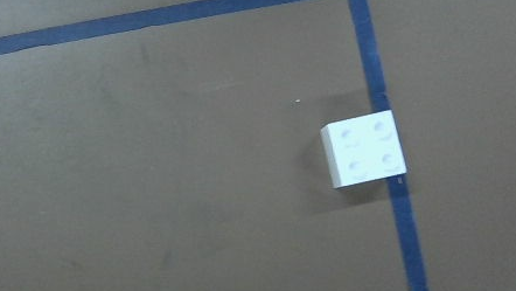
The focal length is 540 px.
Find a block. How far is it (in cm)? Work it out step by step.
Pixel: (361, 144)
Opposite edges: (327, 157), (399, 140)
Size in pixels = √((399 − 327)² + (157 − 140)²) = 74 px
Real size ≈ 3.5 cm
Distance = focal length × real size ÷ size in pixels = 540 × 3.5 ÷ 74 = 25.5 cm
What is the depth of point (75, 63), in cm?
29.8
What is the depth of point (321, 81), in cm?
29.2
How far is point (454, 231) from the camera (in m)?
0.28
